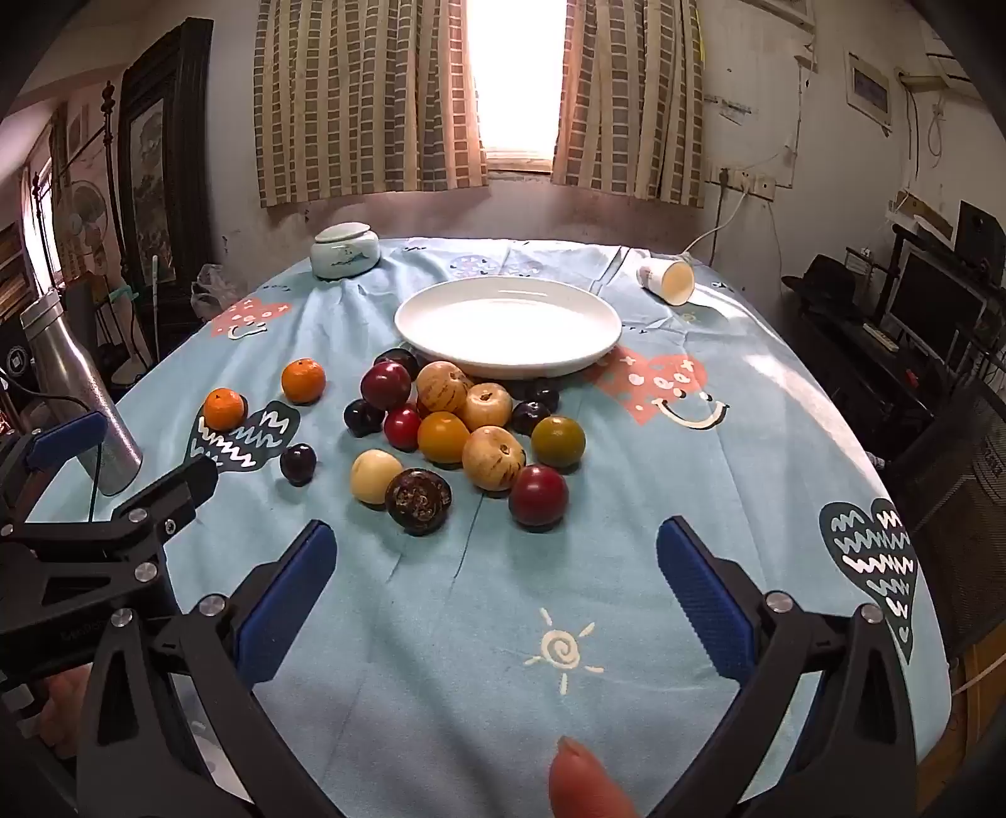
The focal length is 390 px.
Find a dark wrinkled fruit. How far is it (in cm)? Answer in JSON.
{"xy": [419, 501], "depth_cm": 23.6}
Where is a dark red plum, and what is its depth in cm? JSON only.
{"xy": [538, 496], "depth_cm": 23.5}
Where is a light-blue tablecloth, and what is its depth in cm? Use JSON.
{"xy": [478, 630], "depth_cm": 18.9}
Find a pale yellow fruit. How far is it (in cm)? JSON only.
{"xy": [376, 477], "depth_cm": 24.5}
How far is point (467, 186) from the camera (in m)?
1.07
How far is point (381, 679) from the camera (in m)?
0.16
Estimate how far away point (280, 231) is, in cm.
125.8
